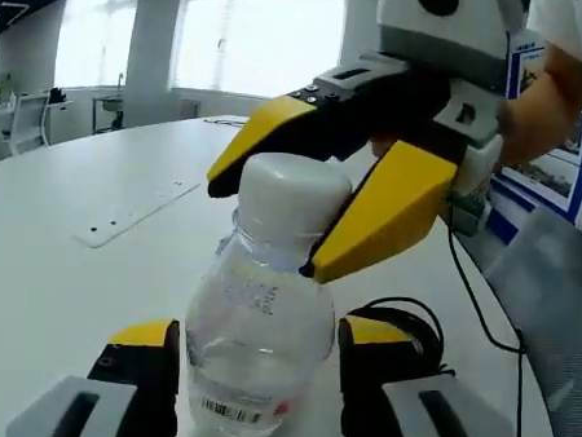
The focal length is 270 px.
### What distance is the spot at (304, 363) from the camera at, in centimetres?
It's about 8.0 centimetres away.

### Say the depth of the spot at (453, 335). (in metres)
The depth is 0.256 metres.

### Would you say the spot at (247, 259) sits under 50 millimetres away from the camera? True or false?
false

